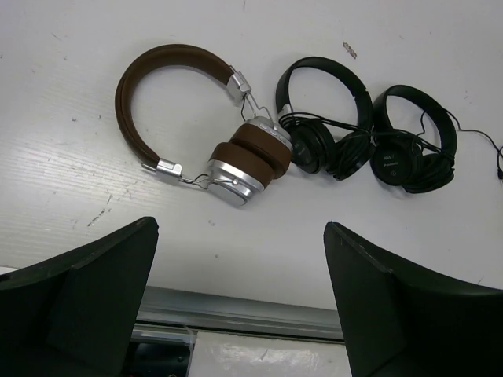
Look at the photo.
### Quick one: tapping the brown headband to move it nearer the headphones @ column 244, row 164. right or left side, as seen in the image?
Left.

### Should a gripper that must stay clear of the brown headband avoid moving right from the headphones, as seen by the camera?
No.

